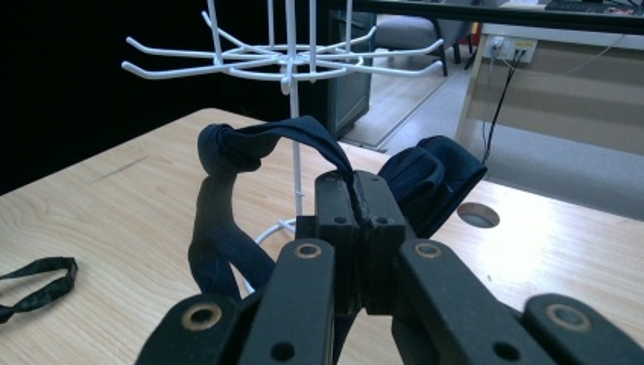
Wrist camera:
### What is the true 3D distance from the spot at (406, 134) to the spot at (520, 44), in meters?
roughly 0.870 m

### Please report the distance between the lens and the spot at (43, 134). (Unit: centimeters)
roughly 95.4 cm

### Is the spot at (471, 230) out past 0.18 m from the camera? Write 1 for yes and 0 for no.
1

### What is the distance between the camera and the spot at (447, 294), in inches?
roughly 2.3 in

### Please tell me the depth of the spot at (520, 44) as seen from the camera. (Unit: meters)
roughly 1.187 m

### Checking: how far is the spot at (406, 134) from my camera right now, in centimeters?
roughly 200.7 cm

